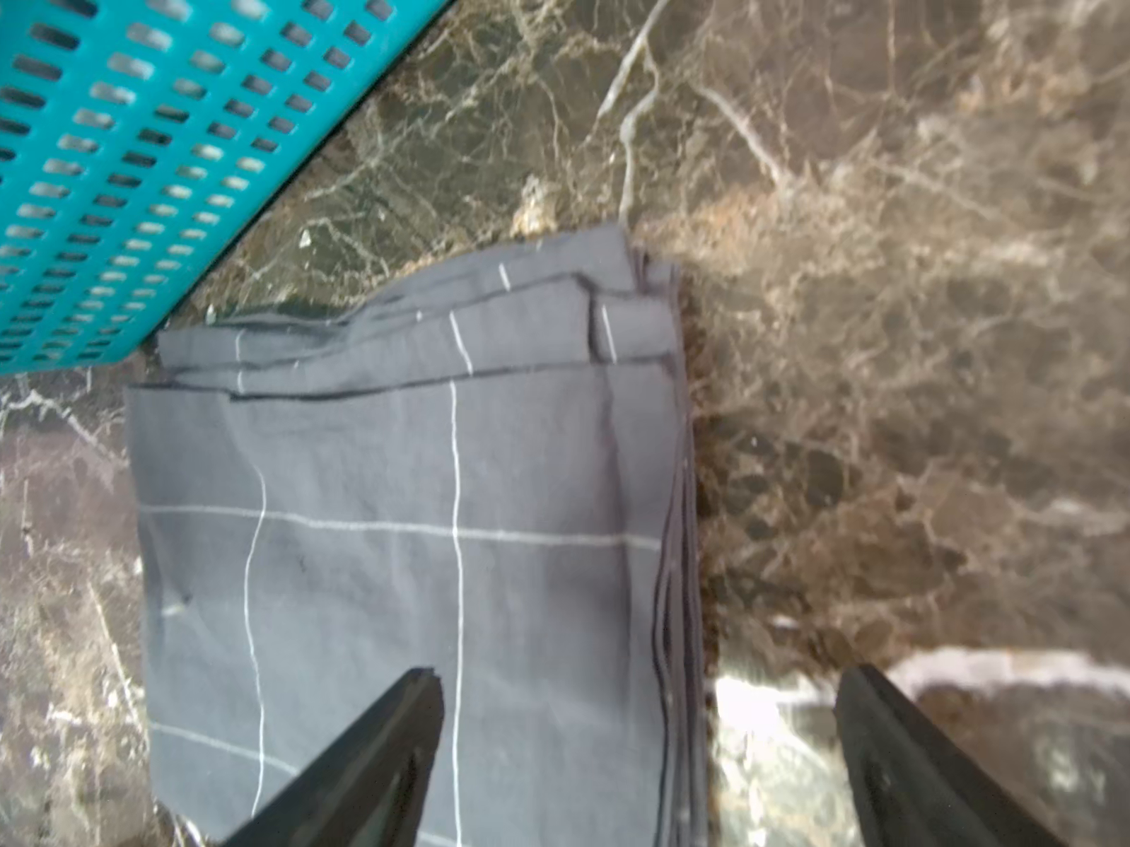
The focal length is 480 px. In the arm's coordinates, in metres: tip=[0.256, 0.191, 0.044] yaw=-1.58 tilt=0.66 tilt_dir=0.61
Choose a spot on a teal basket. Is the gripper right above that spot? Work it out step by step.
Teal basket: at (146, 113)
Going straight down, the gripper lands at: (681, 646)
Gap right in the image ≈ -0.152 m
Gap up in the image ≈ 0.140 m
Image right, in the arm's axes = (cos(yaw), sin(yaw)) = (cos(-1.58), sin(-1.58)) = (-0.009, -1.000)
Image up, in the arm's axes = (-sin(yaw), cos(yaw)) = (1.000, -0.009)
Move = gap right × image right + gap up × image up = -0.152 × (-0.009, -1.000) + 0.140 × (1.000, -0.009) = (0.141, 0.151) m
Goal = tip + move = (0.256, 0.191) + (0.141, 0.151) = (0.397, 0.342) m
Distance to move = √(0.141² + 0.151²) = 0.207 m
Lined up (within 0.02 m)? 0.207 ≥ 0.02, so no
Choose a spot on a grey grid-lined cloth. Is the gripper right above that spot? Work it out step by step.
Grey grid-lined cloth: at (414, 479)
Going straight down, the gripper lands at: (681, 646)
Gap right in the image ≈ -0.084 m
Gap up in the image ≈ 0.038 m
Image right, in the arm's axes = (cos(yaw), sin(yaw)) = (cos(-1.58), sin(-1.58)) = (-0.009, -1.000)
Image up, in the arm's axes = (-sin(yaw), cos(yaw)) = (1.000, -0.009)
Move = gap right × image right + gap up × image up = -0.084 × (-0.009, -1.000) + 0.038 × (1.000, -0.009) = (0.039, 0.084) m
Goal = tip + move = (0.256, 0.191) + (0.039, 0.084) = (0.295, 0.275) m
Distance to move = √(0.039² + 0.084²) = 0.093 m
Lined up (within 0.02 m)? 0.093 ≥ 0.02, so no
